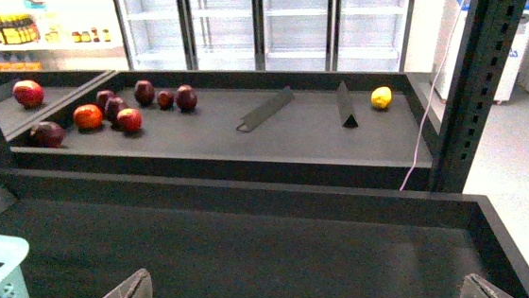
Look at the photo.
Moving the center of a region of interest from the red apple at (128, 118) over to the yellow fruit at (383, 95), is the horizontal move to the left or right? Answer: right
To hold on to the red apple for as long as possible while panning, which way should the camera go, left or right? Answer: left
